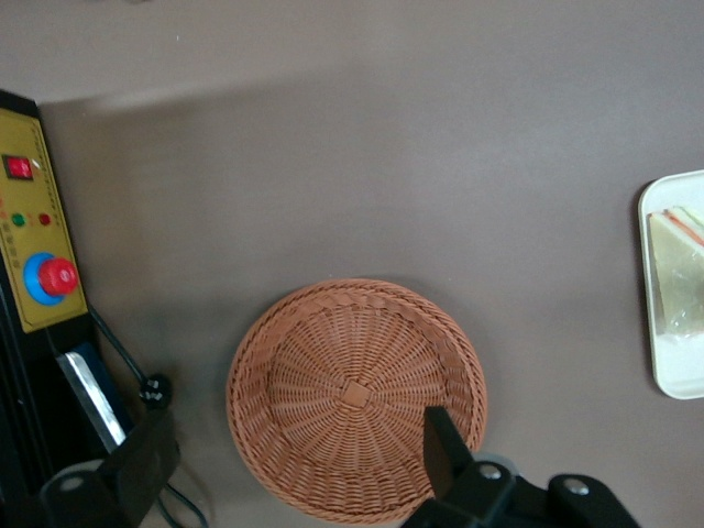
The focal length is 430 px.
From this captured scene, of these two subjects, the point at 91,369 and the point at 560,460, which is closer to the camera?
the point at 91,369

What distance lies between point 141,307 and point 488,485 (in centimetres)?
52.6

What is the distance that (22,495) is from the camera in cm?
41.7

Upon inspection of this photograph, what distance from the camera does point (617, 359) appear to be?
20.09 inches

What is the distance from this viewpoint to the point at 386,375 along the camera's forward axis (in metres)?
0.514

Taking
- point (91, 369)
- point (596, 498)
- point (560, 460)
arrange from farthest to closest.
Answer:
point (560, 460), point (91, 369), point (596, 498)

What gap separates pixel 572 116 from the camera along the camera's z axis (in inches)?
18.73

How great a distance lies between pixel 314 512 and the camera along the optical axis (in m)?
0.499

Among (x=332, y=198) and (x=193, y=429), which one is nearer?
(x=332, y=198)

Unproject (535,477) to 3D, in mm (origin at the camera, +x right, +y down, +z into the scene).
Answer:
(227, 263, 536)

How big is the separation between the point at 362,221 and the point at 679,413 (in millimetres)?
449

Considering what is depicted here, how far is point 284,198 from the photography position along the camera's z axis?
50.5 cm

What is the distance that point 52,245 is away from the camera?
0.485 meters

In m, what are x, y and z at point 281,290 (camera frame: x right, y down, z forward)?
(-0.090, 0.026, 0.519)

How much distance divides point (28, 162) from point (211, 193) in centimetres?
19.5

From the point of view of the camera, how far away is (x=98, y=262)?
0.527 m

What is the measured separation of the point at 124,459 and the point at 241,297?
0.419 metres

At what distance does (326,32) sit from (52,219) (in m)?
0.381

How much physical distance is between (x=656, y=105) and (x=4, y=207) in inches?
27.49

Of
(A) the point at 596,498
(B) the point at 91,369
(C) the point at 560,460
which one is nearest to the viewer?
(A) the point at 596,498

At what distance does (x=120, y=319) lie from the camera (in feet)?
1.757

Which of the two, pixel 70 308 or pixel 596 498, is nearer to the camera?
pixel 596 498

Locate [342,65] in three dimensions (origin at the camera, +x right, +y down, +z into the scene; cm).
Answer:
(-1.4, -23.1, 48.2)
